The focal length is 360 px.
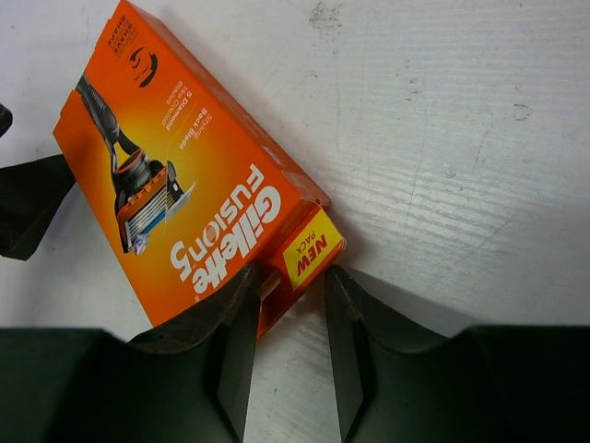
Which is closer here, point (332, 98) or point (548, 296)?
point (548, 296)

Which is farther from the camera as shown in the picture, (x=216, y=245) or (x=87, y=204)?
(x=87, y=204)

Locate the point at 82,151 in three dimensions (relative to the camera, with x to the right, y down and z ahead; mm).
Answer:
(-127, -41, 217)

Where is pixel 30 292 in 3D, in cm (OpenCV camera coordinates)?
(-21.1, 5.8, 28.8)

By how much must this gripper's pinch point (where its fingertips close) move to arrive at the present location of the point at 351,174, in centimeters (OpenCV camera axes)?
(2.7, -3.8, 0.3)

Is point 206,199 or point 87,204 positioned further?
point 87,204

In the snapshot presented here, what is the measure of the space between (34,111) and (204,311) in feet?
1.035

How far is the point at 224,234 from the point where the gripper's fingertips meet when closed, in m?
0.029

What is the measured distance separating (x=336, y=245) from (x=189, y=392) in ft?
0.284

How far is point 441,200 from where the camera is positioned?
0.436 ft

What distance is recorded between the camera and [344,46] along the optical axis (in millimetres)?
158

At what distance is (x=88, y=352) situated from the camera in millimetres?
36

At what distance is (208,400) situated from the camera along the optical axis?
0.068m

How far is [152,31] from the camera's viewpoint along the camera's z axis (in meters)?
0.190

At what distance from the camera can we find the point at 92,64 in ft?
0.710

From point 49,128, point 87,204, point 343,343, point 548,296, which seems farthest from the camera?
point 49,128

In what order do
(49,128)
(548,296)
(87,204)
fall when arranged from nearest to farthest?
(548,296)
(87,204)
(49,128)

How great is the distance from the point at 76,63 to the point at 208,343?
29.4 cm

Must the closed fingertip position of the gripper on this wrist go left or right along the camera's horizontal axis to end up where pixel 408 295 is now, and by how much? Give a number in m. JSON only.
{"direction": "right", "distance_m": 0.047}

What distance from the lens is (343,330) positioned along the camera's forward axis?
0.090 metres

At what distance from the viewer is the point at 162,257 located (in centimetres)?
17.3

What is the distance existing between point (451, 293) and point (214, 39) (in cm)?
17.6

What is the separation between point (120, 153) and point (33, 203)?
89mm

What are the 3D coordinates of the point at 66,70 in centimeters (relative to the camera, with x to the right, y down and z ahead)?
(-17.8, -11.8, 28.3)

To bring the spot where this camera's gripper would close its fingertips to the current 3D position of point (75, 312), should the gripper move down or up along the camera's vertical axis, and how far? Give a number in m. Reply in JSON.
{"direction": "down", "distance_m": 0.046}

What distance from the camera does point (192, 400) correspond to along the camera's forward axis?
0.059 meters
